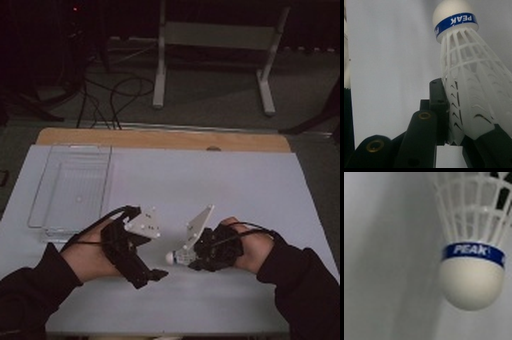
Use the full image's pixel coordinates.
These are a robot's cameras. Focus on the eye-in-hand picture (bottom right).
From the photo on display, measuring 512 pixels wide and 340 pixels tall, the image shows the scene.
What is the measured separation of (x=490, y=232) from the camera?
0.438 feet

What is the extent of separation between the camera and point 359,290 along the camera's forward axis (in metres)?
0.244

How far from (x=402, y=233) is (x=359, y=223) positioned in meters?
0.031

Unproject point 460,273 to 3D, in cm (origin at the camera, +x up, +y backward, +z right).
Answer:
(-0.6, -13.2, 1.2)

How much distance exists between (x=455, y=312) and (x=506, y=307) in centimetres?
3.3

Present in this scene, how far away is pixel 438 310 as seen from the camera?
0.235m

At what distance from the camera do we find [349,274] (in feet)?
0.819

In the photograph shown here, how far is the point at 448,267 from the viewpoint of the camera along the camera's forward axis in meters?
0.139

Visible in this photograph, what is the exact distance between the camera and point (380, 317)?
0.774 feet

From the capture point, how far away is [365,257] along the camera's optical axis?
10.00 inches

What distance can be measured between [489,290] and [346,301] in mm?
134

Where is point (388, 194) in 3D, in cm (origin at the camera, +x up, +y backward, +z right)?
(4.4, -27.4, -2.8)

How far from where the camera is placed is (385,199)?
0.892 feet
